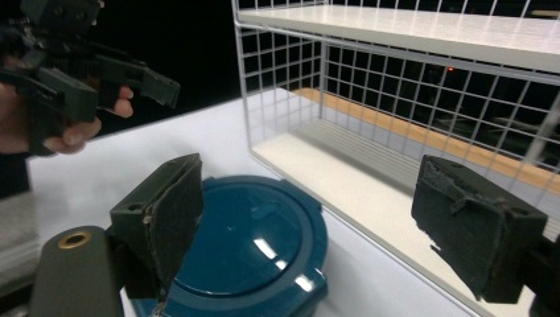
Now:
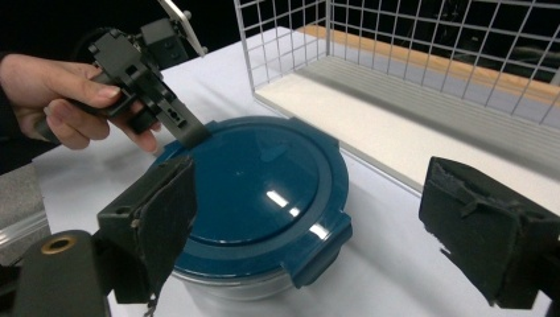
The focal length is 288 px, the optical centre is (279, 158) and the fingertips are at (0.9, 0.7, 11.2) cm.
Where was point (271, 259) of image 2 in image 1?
[253, 313]
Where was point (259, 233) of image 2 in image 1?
[244, 285]
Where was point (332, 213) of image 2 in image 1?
[311, 272]
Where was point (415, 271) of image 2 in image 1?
out of view
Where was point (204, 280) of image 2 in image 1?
out of view
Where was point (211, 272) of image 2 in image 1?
out of view
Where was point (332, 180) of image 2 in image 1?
[313, 241]
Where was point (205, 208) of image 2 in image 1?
[197, 258]
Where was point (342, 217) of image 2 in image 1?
[320, 276]
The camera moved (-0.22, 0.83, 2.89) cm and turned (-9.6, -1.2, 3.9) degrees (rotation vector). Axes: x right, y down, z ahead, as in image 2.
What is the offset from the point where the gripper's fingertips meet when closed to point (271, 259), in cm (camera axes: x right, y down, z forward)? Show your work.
Match in image 1: (253, 313)
Lens distortion: small
Corrected for the turn = (253, 313) rotated by (9.6, 1.2, -3.9) degrees = (269, 256)
Shift in y = 256 - 259 = -3 px, too small to triangulate
Estimated depth ~ 15.1 cm
Right of the camera = (x - centre x) * depth / focal length = (271 - 279) * 15.1 / 288 = -0.4 cm
Down from the camera = (y - centre y) * depth / focal length = (259 - 158) * 15.1 / 288 = 5.3 cm
From the fingertips = (right, down, depth) - fingertips = (-0.4, 5.3, 15.1) - (0.9, 0.7, 11.2) = (-1.3, 4.6, 3.9) cm
Between the fingers? no
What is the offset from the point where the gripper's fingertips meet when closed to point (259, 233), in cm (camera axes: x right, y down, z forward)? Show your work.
Match in image 1: (244, 285)
Lens distortion: small
Corrected for the turn = (244, 285) rotated by (9.6, 1.2, -3.9) degrees = (259, 232)
Shift in y = 232 - 233 = -1 px, too small to triangulate
Estimated depth ~ 16.2 cm
Right of the camera = (x - centre x) * depth / focal length = (259 - 279) * 16.2 / 288 = -1.1 cm
Down from the camera = (y - centre y) * depth / focal length = (233 - 158) * 16.2 / 288 = 4.2 cm
From the fingertips = (right, down, depth) - fingertips = (-1.1, 4.2, 16.2) - (0.9, 0.7, 11.2) = (-2.0, 3.5, 5.0) cm
Between the fingers? no
